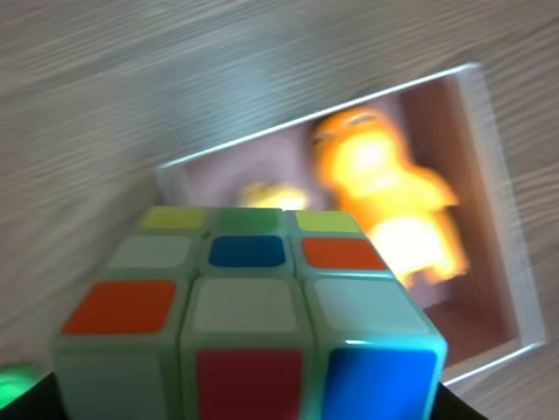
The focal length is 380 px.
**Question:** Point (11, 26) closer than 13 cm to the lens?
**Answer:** no

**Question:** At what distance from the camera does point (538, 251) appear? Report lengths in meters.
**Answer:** 0.373 m

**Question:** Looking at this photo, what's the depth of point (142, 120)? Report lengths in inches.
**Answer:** 11.4 in

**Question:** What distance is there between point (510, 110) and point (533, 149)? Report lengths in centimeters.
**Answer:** 4.3 cm

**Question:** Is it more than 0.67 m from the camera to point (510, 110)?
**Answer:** no

